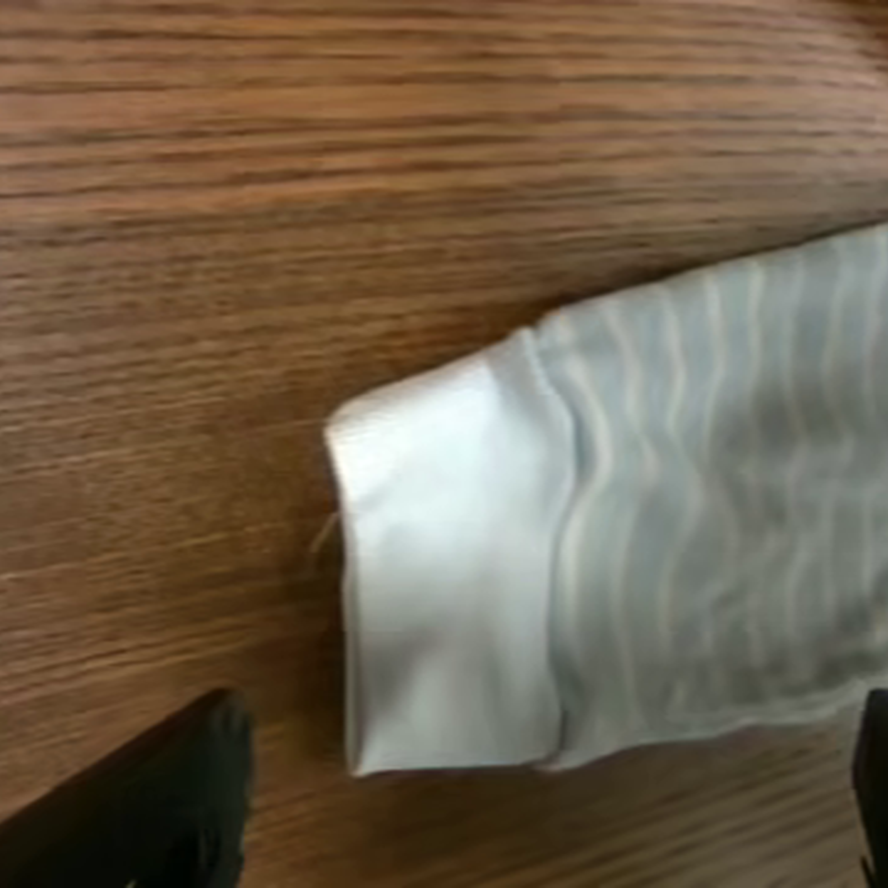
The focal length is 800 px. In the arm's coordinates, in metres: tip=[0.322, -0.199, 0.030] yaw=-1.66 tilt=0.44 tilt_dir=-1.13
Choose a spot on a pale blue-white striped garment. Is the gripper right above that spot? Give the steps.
Pale blue-white striped garment: pixel (842, 467)
Going straight down, the gripper lands at: (459, 592)
Gap right in the image ~ 0.079 m
Gap up in the image ~ 0.013 m
Image right, in the arm's axes = (cos(yaw), sin(yaw)) = (cos(-1.66), sin(-1.66)) = (-0.089, -0.996)
Image up, in the arm's axes = (-sin(yaw), cos(yaw)) = (0.996, -0.089)
Move = gap right * image right + gap up * image up = 0.079 * (-0.089, -0.996) + 0.013 * (0.996, -0.089) = (0.006, -0.080) m
Goal = tip + move = (0.322, -0.199) + (0.006, -0.080) = (0.328, -0.279) m
Distance to move = sqrt(0.006**2 + (-0.080)**2) = 0.080 m
Lined up (within 0.02 m)? 0.080 >= 0.02, so no
